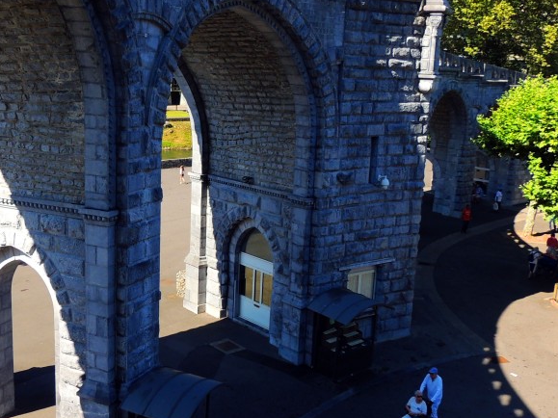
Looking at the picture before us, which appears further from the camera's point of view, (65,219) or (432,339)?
(432,339)

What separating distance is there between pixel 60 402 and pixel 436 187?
25348 millimetres

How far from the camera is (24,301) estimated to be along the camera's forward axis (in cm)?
1806

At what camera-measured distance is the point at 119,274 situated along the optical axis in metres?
10.5

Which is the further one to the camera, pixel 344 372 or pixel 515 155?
pixel 515 155

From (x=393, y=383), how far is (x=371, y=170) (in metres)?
5.00

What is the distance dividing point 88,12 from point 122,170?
2429 mm

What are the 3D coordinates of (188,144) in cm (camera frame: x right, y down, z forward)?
(-751, -530, 5387)

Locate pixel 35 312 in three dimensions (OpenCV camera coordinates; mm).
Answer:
(-6613, 2815, 17371)

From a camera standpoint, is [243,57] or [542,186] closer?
[243,57]

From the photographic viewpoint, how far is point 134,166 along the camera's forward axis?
10.2 metres

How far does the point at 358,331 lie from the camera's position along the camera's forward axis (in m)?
15.7

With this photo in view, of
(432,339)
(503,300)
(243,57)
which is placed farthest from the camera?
(503,300)

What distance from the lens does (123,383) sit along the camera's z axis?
35.2ft

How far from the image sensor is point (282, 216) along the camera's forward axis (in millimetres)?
15967

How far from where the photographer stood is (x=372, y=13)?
15.3 metres

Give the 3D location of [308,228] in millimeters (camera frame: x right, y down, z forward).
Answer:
(666, 452, 15356)

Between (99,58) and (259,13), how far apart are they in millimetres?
4595

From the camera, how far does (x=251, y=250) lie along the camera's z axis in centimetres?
1771

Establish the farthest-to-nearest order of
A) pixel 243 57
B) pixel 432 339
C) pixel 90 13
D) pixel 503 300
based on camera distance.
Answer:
pixel 503 300
pixel 432 339
pixel 243 57
pixel 90 13

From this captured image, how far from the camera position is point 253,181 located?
16696 millimetres

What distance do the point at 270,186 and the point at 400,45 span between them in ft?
15.0

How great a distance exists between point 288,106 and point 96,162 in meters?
6.27
